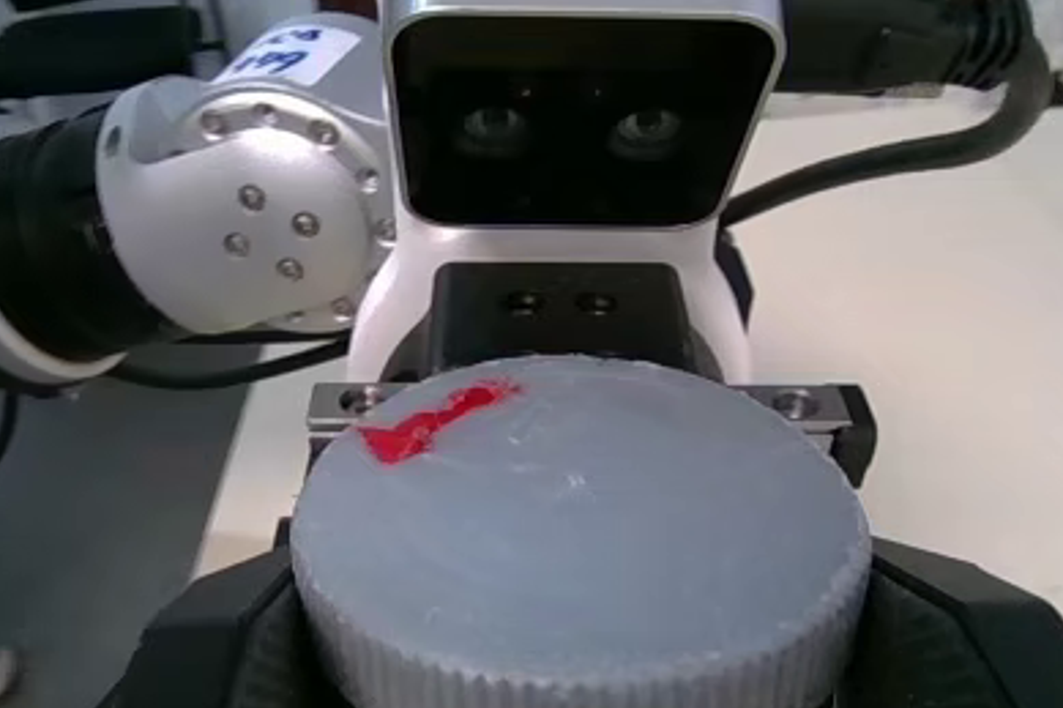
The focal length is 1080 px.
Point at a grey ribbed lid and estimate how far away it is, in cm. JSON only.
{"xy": [602, 572], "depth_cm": 8.1}
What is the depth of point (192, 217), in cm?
22.6
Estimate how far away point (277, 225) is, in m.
0.224
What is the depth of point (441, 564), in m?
0.082
